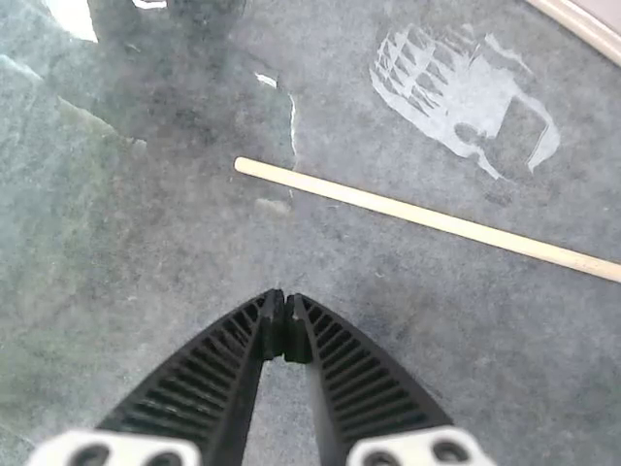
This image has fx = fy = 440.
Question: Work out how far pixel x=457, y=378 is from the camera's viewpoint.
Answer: approx. 15.0cm

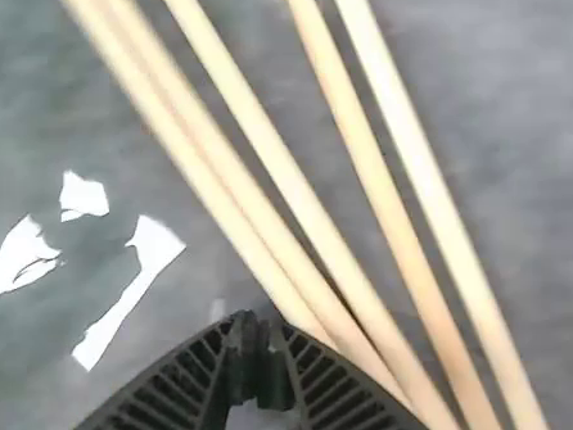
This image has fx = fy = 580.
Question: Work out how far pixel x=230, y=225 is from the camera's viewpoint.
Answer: approx. 11.5cm

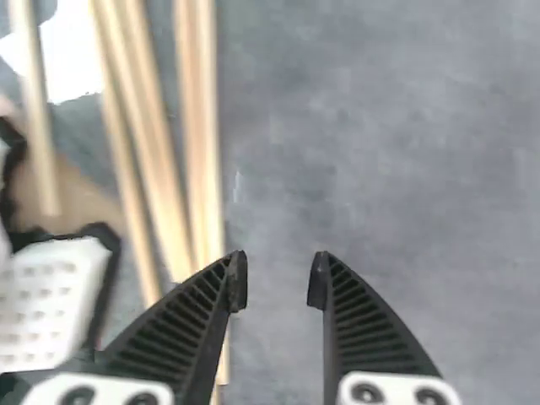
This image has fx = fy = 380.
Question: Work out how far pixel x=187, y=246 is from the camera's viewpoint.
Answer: approx. 16.0cm

